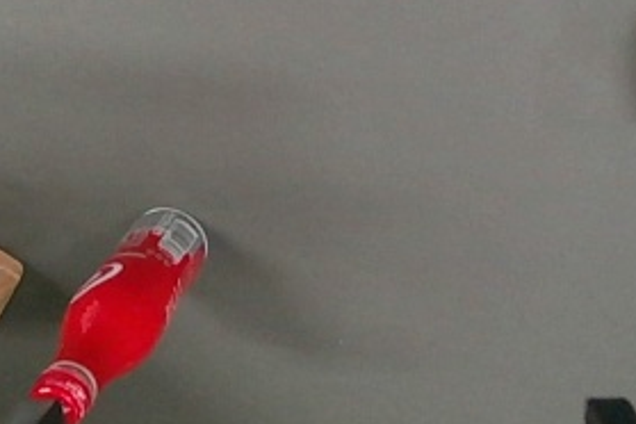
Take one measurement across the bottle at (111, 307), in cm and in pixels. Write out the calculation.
True size ≈ 5.1 cm
Edge pixels: (85, 285), (157, 345)
Size in pixels = √((157 - 85)² + (345 - 285)²) = 94 px
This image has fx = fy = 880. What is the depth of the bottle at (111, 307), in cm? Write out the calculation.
Distance = focal length · true size / size in pixels = 880 · 5.1 / 94 = 47.7 cm
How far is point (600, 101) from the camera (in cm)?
53.4
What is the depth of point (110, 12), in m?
0.538
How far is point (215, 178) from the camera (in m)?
0.568
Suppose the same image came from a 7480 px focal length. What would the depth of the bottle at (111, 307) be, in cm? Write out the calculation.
Distance = focal length · true size / size in pixels = 7480 · 5.1 / 94 = 405.8 cm
